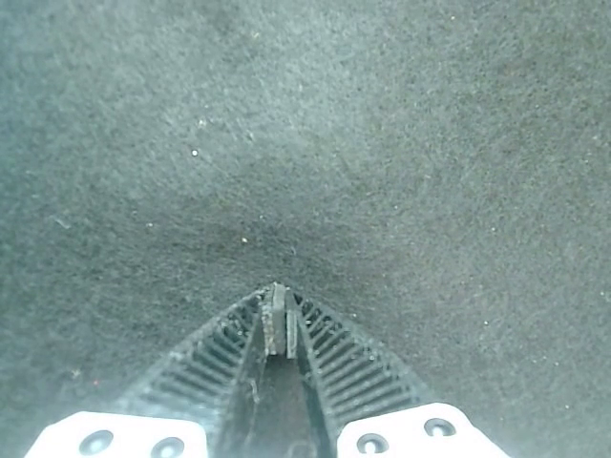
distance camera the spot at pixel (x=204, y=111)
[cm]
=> 11.8 centimetres
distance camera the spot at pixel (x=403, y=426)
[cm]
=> 8.3 centimetres
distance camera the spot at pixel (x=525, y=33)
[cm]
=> 11.2 centimetres
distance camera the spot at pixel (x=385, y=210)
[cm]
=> 11.5 centimetres
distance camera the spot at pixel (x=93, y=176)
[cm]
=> 11.9 centimetres
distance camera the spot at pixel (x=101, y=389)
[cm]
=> 12.5 centimetres
